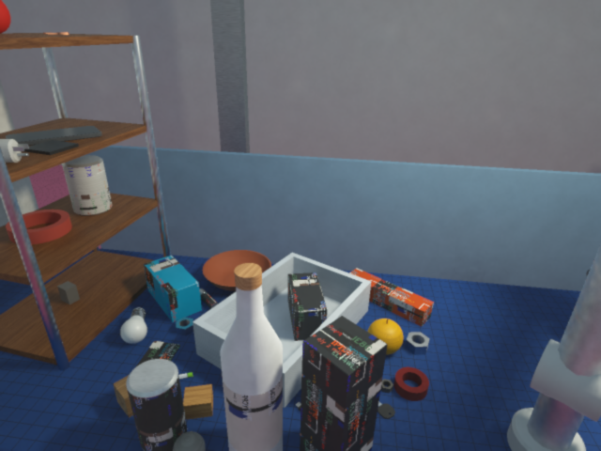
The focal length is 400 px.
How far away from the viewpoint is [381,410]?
2.074ft

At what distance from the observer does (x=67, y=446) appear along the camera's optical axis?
1.873 feet

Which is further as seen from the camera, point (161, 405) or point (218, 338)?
point (218, 338)

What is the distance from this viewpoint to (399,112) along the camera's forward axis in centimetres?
278.3

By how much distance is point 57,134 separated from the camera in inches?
28.32

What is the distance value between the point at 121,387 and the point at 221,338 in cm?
16.3

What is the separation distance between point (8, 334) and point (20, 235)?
297mm

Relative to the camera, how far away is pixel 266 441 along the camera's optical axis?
0.517 metres

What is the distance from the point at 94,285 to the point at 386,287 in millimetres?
651

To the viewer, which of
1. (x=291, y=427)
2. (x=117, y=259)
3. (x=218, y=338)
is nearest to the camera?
(x=291, y=427)

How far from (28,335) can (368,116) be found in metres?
2.518

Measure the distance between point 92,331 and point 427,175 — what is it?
89.5cm

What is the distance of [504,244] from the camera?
3.847 ft

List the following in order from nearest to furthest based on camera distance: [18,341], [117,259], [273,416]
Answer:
[273,416]
[18,341]
[117,259]

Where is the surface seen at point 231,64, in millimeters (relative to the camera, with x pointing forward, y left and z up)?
(1771, 305, 712)

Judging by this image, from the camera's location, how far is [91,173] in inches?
31.34

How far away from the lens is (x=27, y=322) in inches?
30.88

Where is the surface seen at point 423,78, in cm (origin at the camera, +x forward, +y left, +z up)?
(265.6, -81.2, 97.4)

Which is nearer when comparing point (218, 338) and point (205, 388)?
point (205, 388)

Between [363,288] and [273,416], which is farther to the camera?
[363,288]

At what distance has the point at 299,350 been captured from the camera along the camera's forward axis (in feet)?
2.115

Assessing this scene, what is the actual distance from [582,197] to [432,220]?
392mm

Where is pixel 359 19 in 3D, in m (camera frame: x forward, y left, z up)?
(2.601, -0.381, 1.338)
